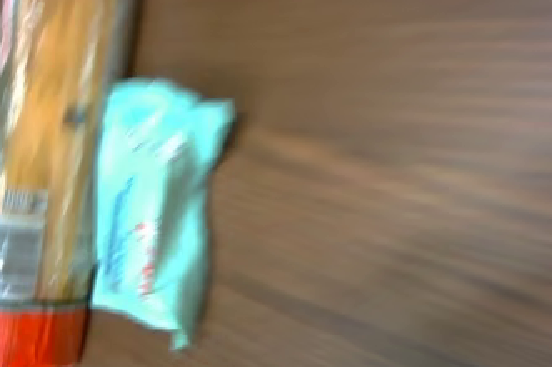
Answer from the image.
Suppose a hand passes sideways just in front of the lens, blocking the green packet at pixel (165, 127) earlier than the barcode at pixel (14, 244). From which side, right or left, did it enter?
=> right
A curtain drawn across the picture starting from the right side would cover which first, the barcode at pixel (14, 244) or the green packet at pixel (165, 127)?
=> the green packet
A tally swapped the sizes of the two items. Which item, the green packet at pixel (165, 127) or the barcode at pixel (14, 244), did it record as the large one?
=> the barcode
